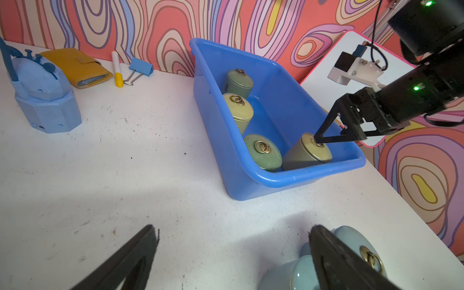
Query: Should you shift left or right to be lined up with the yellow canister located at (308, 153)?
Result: right
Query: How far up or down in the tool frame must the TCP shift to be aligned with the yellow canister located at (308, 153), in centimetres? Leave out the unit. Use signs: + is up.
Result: -8.8
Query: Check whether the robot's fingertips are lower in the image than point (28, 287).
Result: no
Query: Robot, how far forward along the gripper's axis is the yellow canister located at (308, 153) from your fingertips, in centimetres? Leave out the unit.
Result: 23.6
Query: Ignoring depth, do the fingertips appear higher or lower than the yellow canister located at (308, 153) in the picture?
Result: lower
